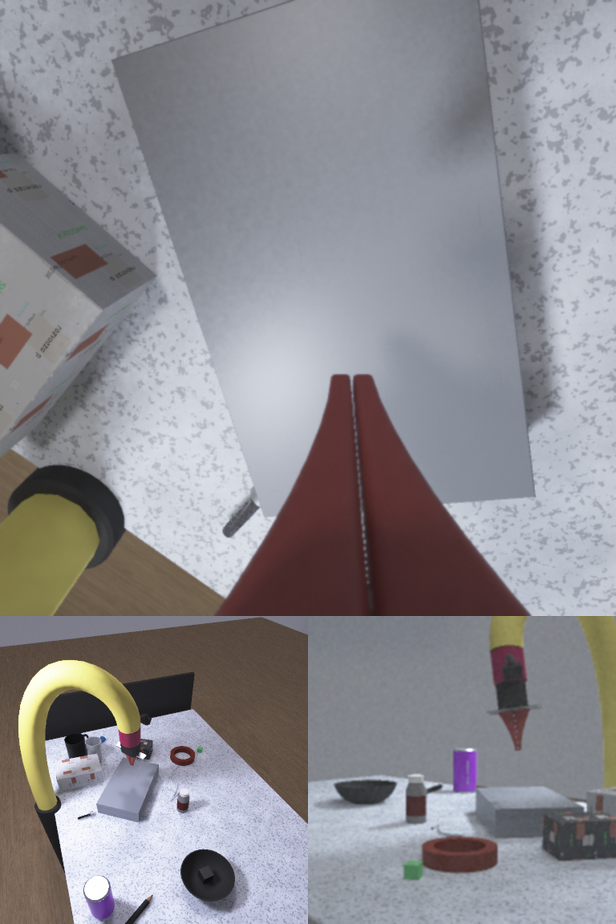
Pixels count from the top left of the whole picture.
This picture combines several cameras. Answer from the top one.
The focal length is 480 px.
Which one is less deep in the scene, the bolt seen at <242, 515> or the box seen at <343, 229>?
box

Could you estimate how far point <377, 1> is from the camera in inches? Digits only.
7.5

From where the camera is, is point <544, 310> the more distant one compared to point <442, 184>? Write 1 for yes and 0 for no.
1

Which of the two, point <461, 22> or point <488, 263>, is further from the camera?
point <488, 263>

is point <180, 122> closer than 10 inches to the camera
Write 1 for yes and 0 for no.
1

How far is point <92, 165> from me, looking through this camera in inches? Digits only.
11.3

